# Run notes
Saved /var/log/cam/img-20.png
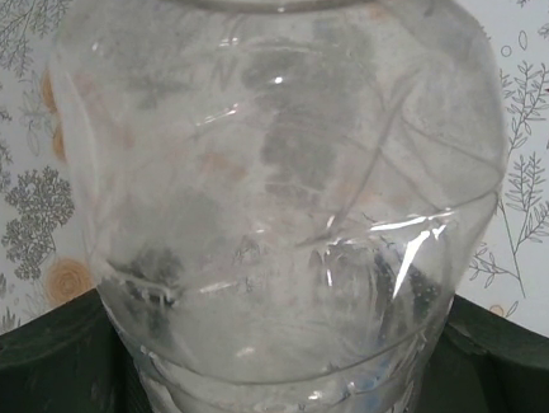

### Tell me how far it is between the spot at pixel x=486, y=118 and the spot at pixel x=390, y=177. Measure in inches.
2.6

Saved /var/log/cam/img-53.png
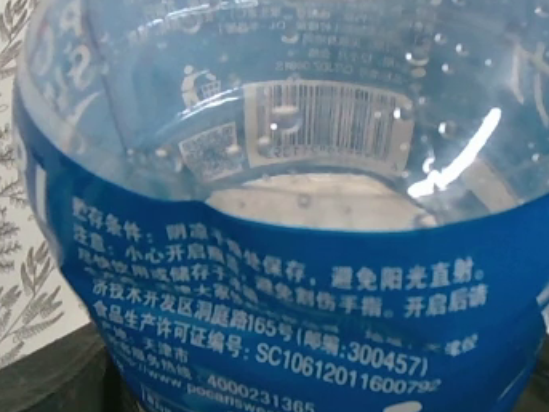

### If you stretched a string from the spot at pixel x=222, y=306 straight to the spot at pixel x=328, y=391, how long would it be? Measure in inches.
0.5

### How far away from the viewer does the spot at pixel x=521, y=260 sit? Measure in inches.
2.0

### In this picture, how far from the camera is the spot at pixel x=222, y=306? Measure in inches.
2.1

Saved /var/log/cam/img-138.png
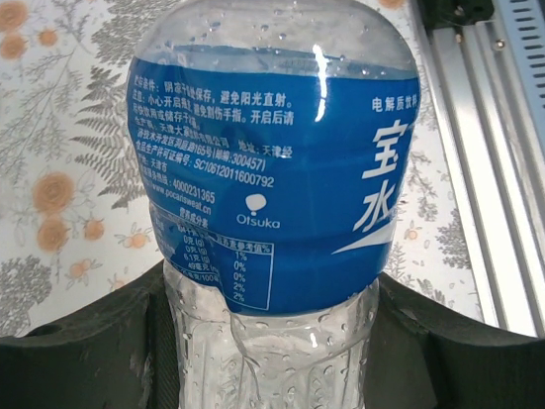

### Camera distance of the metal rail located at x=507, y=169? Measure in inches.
14.1

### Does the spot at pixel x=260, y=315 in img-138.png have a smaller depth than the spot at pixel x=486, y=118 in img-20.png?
Yes

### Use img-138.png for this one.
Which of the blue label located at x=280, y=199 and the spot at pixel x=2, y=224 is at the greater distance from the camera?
spot at pixel x=2, y=224

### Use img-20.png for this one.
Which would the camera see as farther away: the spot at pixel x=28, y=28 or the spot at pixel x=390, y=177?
spot at pixel x=28, y=28

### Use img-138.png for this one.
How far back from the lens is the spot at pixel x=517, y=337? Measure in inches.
2.8

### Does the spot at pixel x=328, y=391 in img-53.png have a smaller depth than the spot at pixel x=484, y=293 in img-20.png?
Yes

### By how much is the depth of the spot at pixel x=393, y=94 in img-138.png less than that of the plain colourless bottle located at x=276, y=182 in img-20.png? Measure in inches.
10.5

